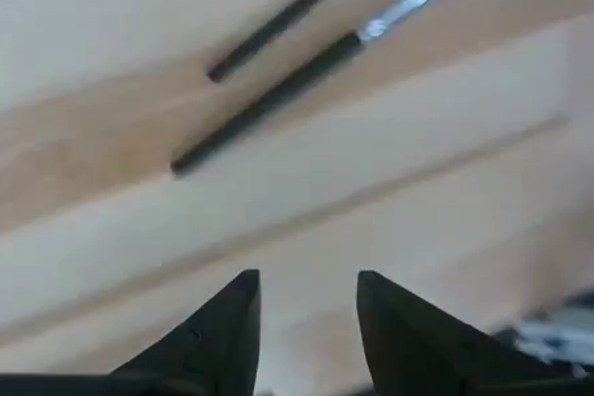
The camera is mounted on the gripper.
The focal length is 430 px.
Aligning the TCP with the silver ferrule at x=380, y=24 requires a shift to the right.
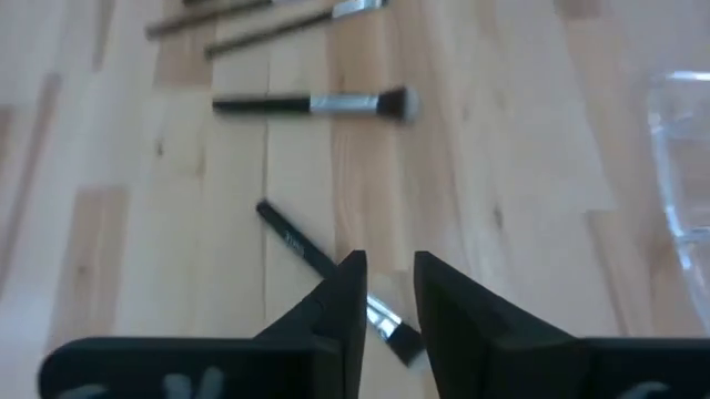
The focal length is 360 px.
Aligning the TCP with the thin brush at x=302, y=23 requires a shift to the left.
